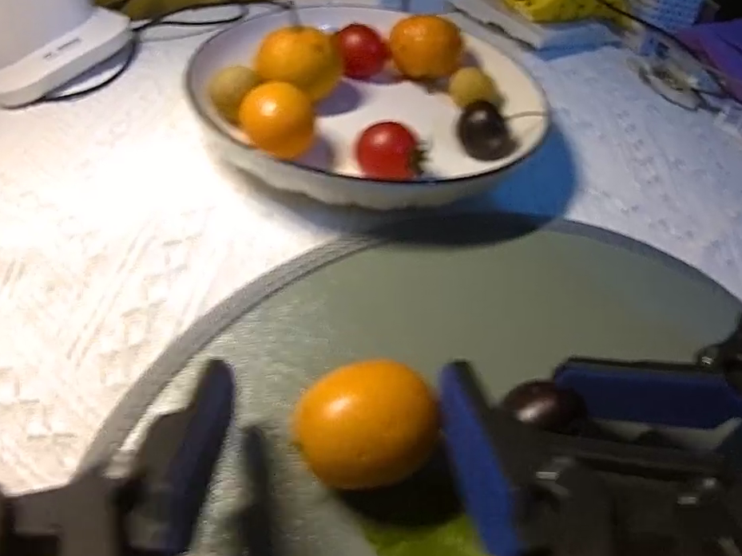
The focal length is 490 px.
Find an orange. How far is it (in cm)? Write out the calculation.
Location: (367, 426)
Endpoints: (303, 457), (432, 393)
Size in pixels = √((432 - 303)² + (457 - 393)²) = 144 px
Physical size ≈ 3.4 cm
Depth = focal length · physical size / size in pixels = 490 · 3.4 / 144 = 11.6 cm
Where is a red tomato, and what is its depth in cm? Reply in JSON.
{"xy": [362, 51], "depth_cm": 24.4}
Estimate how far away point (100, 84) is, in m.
0.251
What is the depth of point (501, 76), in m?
0.251
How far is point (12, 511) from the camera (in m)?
0.064
